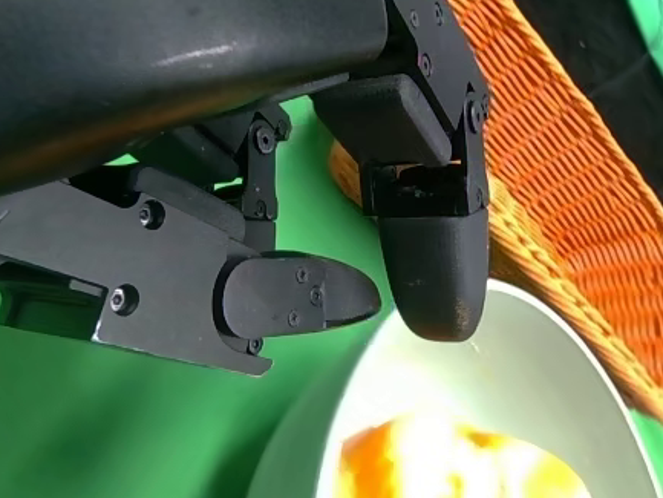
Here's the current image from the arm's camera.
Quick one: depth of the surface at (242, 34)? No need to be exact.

Maybe 6 centimeters.

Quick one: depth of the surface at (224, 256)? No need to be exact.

Maybe 10 centimeters.

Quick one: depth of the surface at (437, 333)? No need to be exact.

Maybe 14 centimeters.

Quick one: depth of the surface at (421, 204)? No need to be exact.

Maybe 13 centimeters.

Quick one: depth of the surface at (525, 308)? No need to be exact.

Maybe 25 centimeters.

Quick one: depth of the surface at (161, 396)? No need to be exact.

Maybe 24 centimeters.

